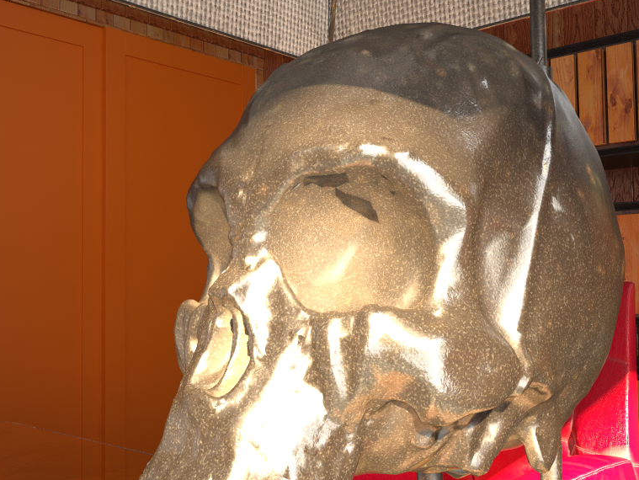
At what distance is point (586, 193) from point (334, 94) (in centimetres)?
8

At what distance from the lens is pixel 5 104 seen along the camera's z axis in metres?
2.92

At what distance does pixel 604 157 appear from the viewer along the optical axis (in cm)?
239

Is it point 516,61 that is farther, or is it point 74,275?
point 74,275

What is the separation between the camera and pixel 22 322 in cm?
292

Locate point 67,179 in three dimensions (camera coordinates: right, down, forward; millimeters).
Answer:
(-1030, -246, 3094)

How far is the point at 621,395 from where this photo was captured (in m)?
1.38

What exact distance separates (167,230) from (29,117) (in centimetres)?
76

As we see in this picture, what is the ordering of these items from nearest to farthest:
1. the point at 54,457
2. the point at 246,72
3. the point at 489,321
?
the point at 489,321 → the point at 54,457 → the point at 246,72

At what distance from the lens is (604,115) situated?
2.37 metres

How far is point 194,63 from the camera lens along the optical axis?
3565mm

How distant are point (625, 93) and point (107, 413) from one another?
91.9 inches

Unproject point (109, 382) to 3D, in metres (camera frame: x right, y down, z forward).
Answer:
(-0.88, 0.60, 3.14)

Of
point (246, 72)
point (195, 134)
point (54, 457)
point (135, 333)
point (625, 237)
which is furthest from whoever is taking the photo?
point (246, 72)

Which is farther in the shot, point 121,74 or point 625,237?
point 121,74

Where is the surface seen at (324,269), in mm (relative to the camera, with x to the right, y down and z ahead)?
(1, 8, 211)

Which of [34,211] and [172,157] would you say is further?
[172,157]

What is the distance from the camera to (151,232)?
3352 millimetres

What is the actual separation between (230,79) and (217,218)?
11.8 ft

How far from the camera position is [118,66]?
3252 millimetres

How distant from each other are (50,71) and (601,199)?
10.3ft

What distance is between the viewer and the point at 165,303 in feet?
11.1

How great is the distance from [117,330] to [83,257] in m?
0.34
